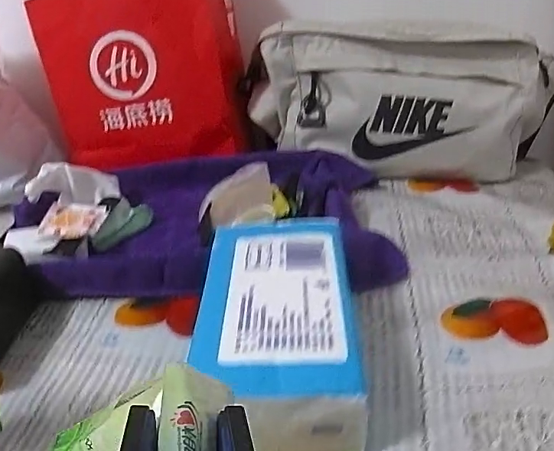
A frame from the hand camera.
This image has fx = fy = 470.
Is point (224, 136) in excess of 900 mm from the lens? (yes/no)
No.
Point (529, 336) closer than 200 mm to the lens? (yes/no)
No.
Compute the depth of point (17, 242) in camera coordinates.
Approximately 390 mm.
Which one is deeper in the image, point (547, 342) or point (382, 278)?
Point (382, 278).
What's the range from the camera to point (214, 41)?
Approximately 504 mm.
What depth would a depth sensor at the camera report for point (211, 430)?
Approximately 113 mm.
